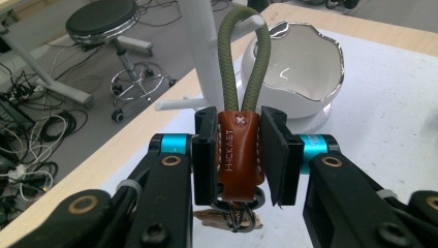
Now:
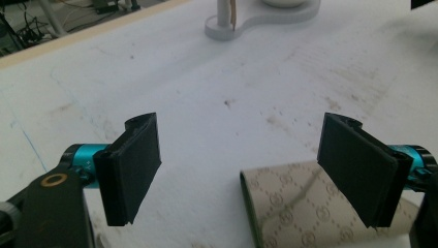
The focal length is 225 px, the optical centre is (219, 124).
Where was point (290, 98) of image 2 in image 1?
out of view
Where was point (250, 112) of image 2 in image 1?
out of view
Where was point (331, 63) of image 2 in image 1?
hidden
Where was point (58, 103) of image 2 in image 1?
out of view
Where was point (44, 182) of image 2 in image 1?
on the gripper
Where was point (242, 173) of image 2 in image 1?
out of view
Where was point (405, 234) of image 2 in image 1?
out of view
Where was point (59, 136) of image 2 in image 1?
out of view
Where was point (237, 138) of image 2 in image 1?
out of view
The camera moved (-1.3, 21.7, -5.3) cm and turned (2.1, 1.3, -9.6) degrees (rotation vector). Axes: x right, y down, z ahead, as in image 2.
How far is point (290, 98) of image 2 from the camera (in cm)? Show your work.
Match in image 1: out of view, so can't triangulate
Depth by eye ≈ 25.2 cm
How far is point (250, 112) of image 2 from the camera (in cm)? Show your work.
Match in image 1: out of view, so can't triangulate
Depth by eye ≈ 23.8 cm
